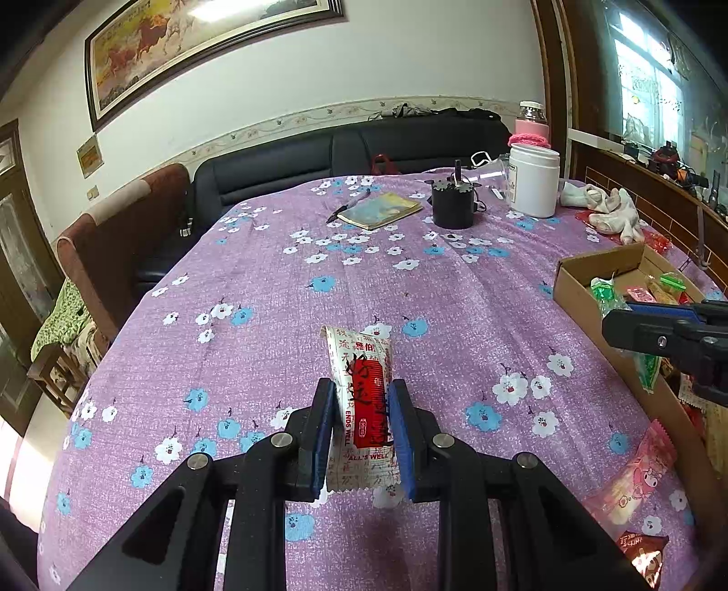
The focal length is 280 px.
Input: From where this photo was taken, how far away is the red-and-white snack sachet @ column 362, row 387?
[1] 7cm
[2] 11cm
Output: 2
Input: How far into the scene is the purple flowered tablecloth @ column 282, row 318, counting from the camera?
[1] 109cm
[2] 52cm
[3] 12cm
[4] 25cm
Output: 4
Input: Checking: how far is pixel column 512, row 465 from my camera right now?
[1] 6cm
[2] 3cm
Output: 1
Input: Let me know the depth of pixel column 397, row 149.
[1] 74cm
[2] 120cm
Output: 2
Input: How much more distant from the viewpoint is pixel column 506, row 187 than pixel column 423, row 334?
[1] 4cm
[2] 8cm
[3] 17cm
[4] 2cm
Output: 3
